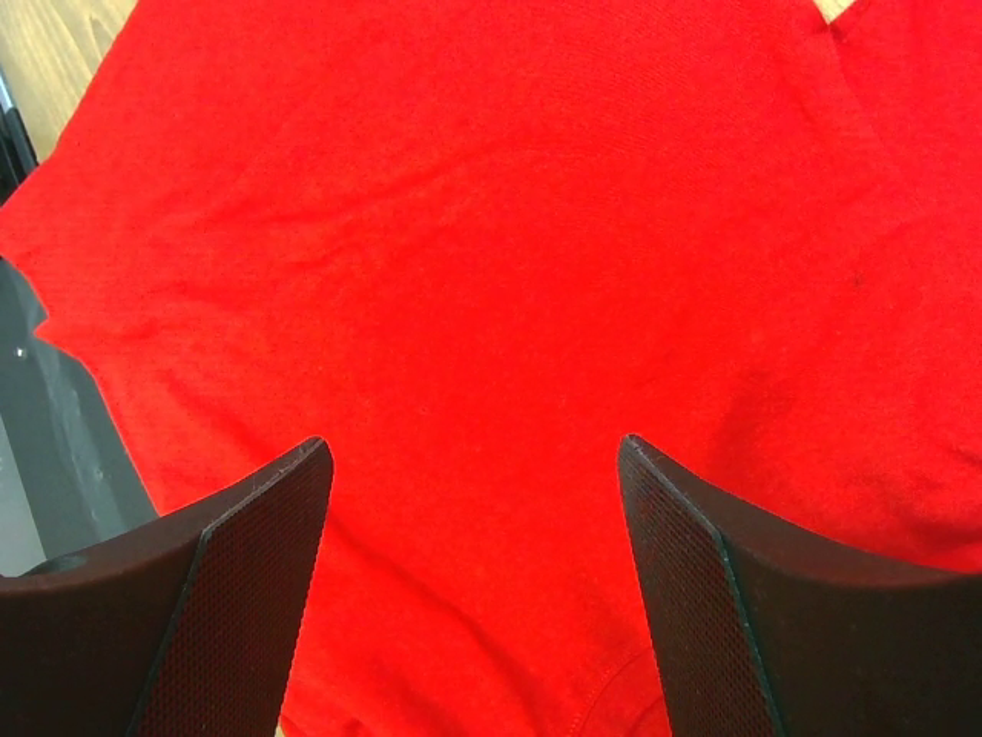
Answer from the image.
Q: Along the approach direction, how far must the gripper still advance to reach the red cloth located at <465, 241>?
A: The fingertips would draw even with the red cloth located at <465, 241> after a forward move of 15.6 centimetres.
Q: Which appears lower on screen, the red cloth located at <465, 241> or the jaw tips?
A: The jaw tips are lower in the image.
